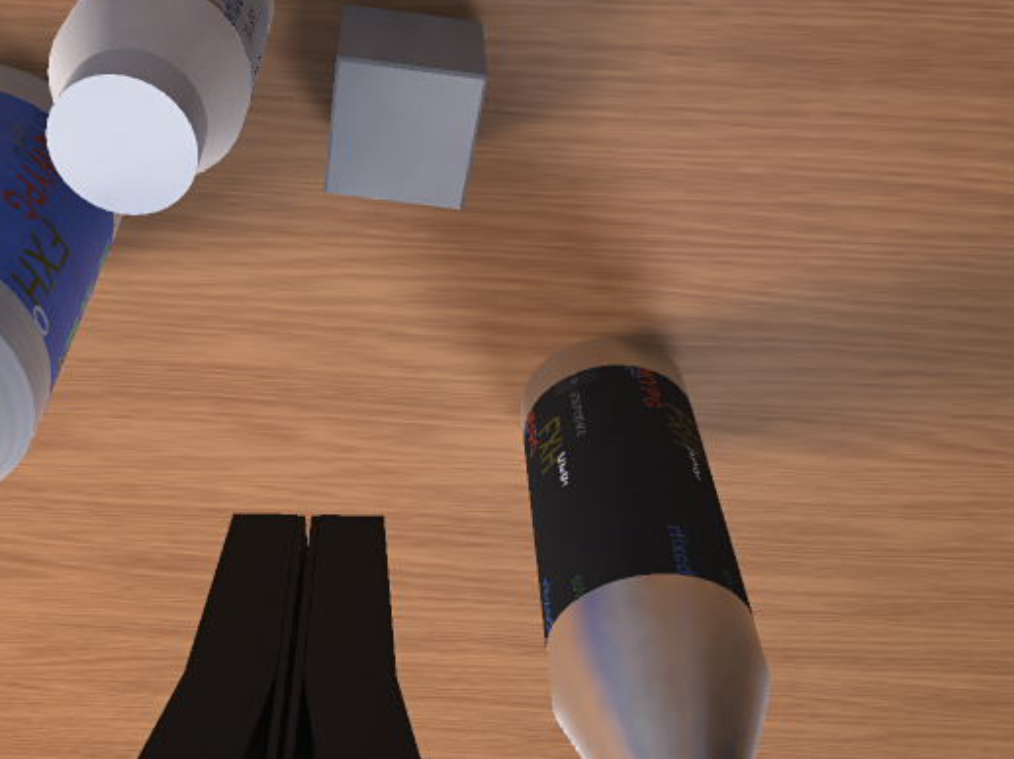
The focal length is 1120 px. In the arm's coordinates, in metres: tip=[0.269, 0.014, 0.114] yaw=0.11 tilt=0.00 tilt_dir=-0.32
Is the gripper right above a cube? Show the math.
Cube: pixel (406, 106)
Spot straight below the gripper: (362, 69)
Gap right in the picture: about 0.010 m
Gap up in the picture: about -0.009 m
Picture right, in the arm's axes = (cos(yaw), sin(yaw)) = (cos(0.11), sin(0.11)) = (0.994, 0.110)
Picture up, in the arm's axes = (-sin(yaw), cos(yaw)) = (-0.110, 0.994)
Move = gap right * picture right + gap up * picture up = 0.010 * (0.994, 0.110) + (-0.009) * (-0.110, 0.994) = (0.011, -0.008) m
New position = tip + move = (0.269, 0.014) + (0.011, -0.008) = (0.280, 0.006) m
Length of the move = sqrt(0.011^2 + (-0.008)^2) = 0.014 m
Lined up (within 0.02 m)? 0.014 < 0.02, so yes
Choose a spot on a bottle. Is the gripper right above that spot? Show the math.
Bottle: pixel (153, 83)
Spot straight below the gripper: (362, 69)
Gap right in the picture: about -0.038 m
Gap up in the picture: about 0.018 m
Picture right, in the arm's axes = (cos(yaw), sin(yaw)) = (cos(0.11), sin(0.11)) = (0.994, 0.110)
Picture up, in the arm's axes = (-sin(yaw), cos(yaw)) = (-0.110, 0.994)
Move = gap right * picture right + gap up * picture up = -0.038 * (0.994, 0.110) + 0.018 * (-0.110, 0.994) = (-0.040, 0.014) m
New position = tip + move = (0.269, 0.014) + (-0.040, 0.014) = (0.229, 0.028) m
Length of the move = sqrt((-0.040)^2 + 0.014^2) = 0.042 m
Lined up (within 0.02 m)? 0.042 >= 0.02, so no
